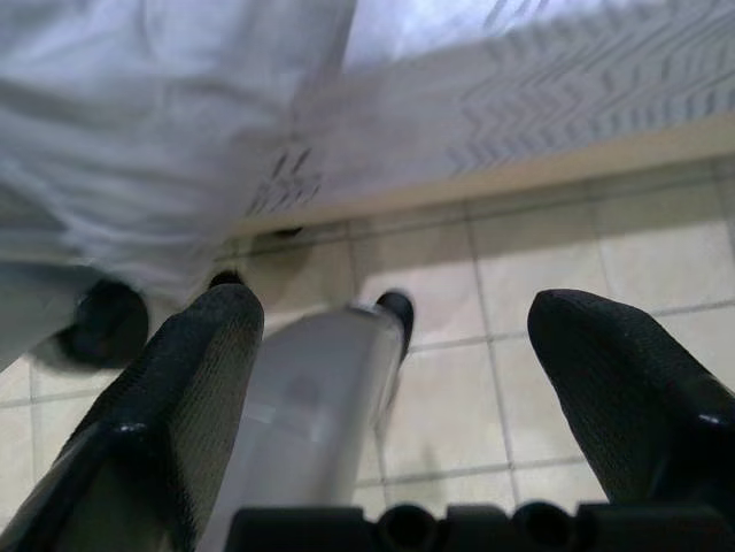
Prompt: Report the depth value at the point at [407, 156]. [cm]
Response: Relative to the camera, the point at [407, 156] sits at a depth of 38.9 cm.

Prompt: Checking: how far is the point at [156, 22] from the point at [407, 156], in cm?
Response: The straight-line distance between the point at [156, 22] and the point at [407, 156] is 21.6 cm.

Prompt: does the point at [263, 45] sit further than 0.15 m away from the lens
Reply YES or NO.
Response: YES.

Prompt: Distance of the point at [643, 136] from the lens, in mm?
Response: From the viewpoint of this photo, the point at [643, 136] is 431 mm away.

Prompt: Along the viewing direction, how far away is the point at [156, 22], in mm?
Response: From where the picture was taken, the point at [156, 22] is about 223 mm away.

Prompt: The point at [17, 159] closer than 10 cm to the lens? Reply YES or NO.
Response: NO.

